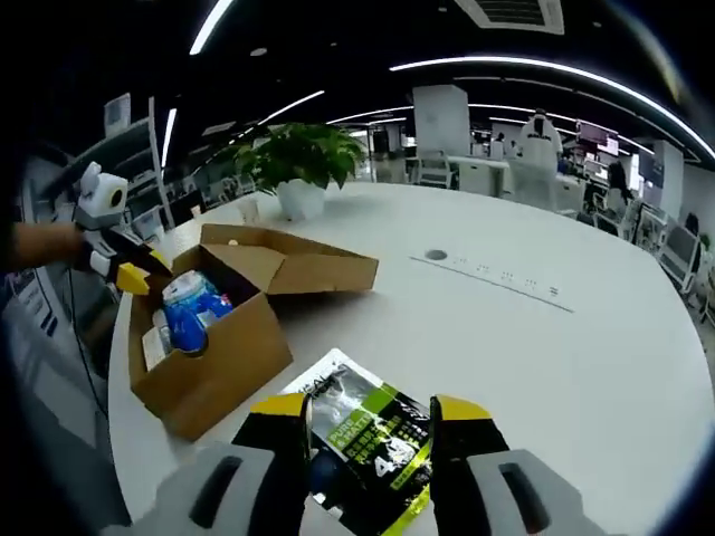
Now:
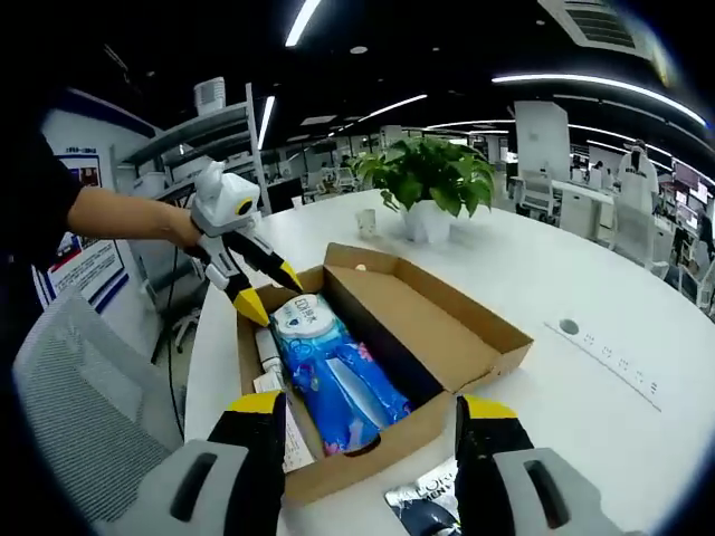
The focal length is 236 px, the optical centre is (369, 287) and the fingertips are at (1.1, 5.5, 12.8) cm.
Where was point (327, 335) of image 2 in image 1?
[198, 293]
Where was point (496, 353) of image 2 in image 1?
[337, 276]
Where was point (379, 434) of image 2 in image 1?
[206, 330]
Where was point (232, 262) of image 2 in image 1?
[112, 247]
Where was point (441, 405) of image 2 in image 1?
[262, 307]
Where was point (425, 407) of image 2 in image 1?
[241, 304]
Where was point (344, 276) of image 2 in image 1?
[216, 249]
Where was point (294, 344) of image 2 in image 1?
[173, 306]
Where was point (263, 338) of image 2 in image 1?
[157, 316]
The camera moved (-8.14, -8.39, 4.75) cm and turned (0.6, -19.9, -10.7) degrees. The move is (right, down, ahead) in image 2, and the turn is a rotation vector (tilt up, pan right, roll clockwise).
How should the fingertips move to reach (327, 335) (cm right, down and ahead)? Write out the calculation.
Same point in image 1: (198, 293)
Lens distortion: too large to triangulate
Depth by eye ~ 28.2 cm
Right of the camera ~ -5.1 cm
Down from the camera ~ 6.0 cm
From the fingertips = (right, down, depth) - fingertips = (-5.1, 6.0, 28.2) - (1.1, 5.5, 12.8) = (-6.2, 0.5, 15.4) cm
Between the fingers? no
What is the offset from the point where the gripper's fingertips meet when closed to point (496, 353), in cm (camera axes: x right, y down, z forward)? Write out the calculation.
Same point in image 1: (337, 276)
Lens distortion: too large to triangulate
Depth by eye ~ 26.2 cm
Right of the camera ~ 16.1 cm
Down from the camera ~ 8.5 cm
From the fingertips = (right, down, depth) - fingertips = (16.1, 8.5, 26.2) - (1.1, 5.5, 12.8) = (15.0, 3.0, 13.4) cm
Between the fingers? no
